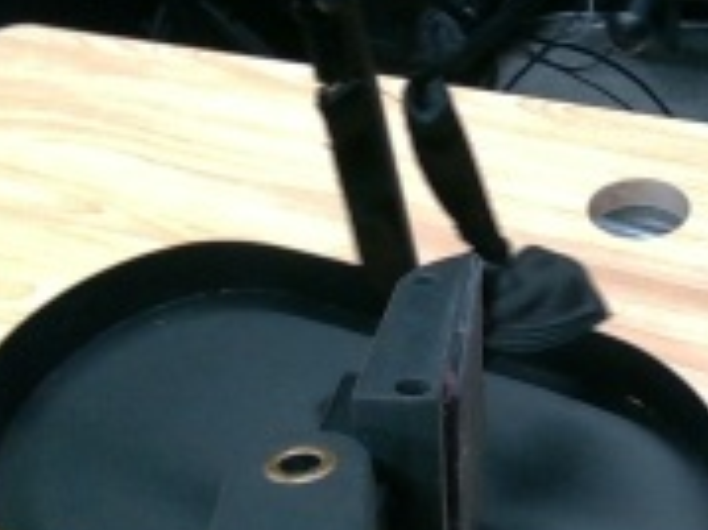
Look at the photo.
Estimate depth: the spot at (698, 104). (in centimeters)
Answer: roughly 161.2 centimeters
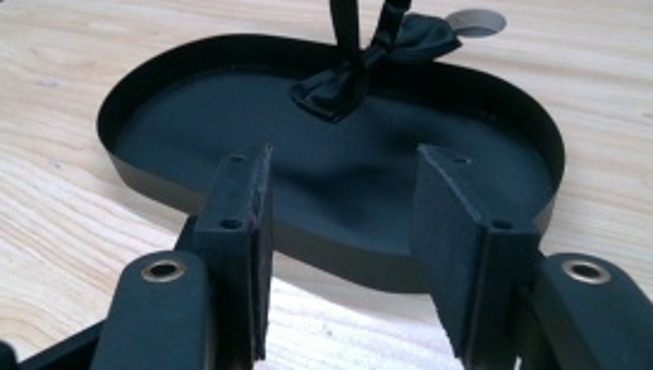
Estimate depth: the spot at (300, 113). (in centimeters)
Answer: roughly 35.9 centimeters
